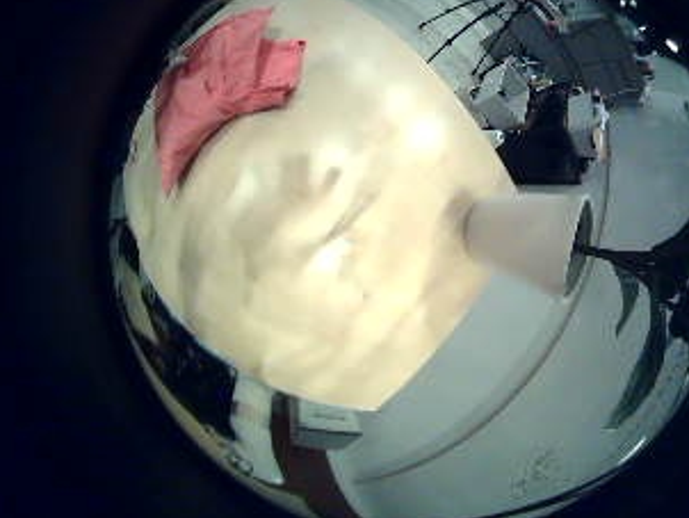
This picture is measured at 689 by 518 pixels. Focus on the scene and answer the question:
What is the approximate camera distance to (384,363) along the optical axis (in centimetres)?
37.8

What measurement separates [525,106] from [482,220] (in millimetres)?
1169

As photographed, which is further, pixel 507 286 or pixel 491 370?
pixel 507 286

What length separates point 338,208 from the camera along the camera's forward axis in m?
0.264

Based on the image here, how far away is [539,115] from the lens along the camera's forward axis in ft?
0.996

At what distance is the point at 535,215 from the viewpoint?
128 millimetres

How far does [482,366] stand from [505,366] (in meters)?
0.108

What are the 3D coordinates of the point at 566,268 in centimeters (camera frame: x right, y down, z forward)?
(24.5, 3.0, 8.6)

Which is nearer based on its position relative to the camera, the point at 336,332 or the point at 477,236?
the point at 477,236

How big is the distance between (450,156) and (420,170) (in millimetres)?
73

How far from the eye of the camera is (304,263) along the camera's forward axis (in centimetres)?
28.9

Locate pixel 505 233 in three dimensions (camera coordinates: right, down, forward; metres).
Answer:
(0.236, -0.029, 0.178)

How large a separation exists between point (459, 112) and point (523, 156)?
977mm

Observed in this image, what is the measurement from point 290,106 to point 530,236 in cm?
40.9

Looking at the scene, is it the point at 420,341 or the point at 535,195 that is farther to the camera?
the point at 420,341

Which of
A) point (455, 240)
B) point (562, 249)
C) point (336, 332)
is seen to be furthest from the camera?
point (336, 332)

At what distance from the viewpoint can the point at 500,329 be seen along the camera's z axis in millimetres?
531

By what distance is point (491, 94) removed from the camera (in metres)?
0.408

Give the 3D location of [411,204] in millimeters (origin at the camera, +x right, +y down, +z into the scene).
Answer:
(109, -92, 263)

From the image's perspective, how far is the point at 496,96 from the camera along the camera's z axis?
39.2 centimetres

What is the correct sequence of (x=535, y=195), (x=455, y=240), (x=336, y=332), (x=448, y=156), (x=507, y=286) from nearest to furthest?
(x=535, y=195), (x=448, y=156), (x=455, y=240), (x=336, y=332), (x=507, y=286)

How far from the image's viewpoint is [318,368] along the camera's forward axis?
14.42 inches

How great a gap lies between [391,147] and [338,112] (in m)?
0.101
